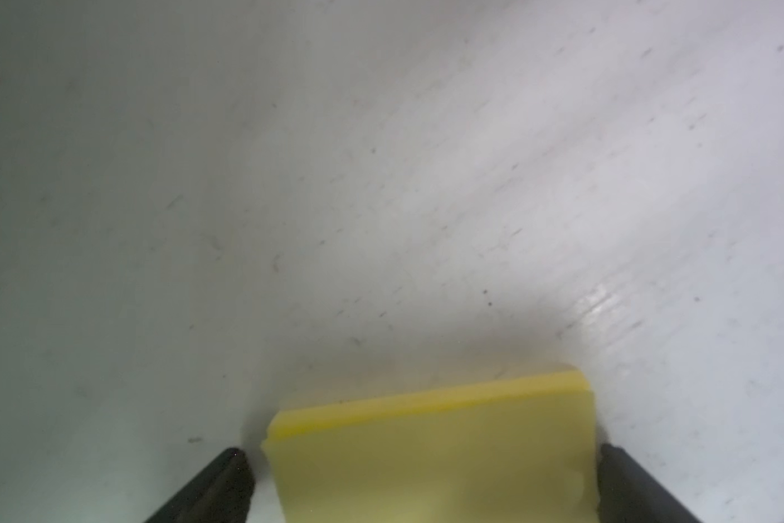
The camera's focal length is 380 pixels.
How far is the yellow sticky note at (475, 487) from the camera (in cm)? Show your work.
True size ≈ 7.0 cm
Edge pixels: (279, 497), (595, 481)
Apparent size = √((595 - 279)² + (497 - 481)²) = 316 px
Depth = focal length · true size / apparent size = 380 · 7.0 / 316 = 8.4 cm
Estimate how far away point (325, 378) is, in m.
0.089
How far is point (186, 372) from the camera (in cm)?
9.0
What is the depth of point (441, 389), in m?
0.089
